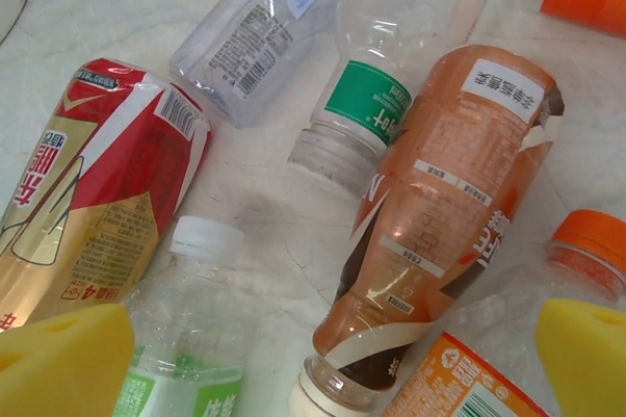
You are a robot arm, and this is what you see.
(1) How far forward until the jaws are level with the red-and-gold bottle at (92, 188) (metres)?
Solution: 0.093
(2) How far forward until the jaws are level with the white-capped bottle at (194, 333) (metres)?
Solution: 0.061
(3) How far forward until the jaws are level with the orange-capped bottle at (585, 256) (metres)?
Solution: 0.047
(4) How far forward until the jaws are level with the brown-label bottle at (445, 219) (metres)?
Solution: 0.054
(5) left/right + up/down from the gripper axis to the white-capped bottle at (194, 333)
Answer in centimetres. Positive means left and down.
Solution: (+6.0, +7.2)
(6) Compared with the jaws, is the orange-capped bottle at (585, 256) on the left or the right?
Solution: right
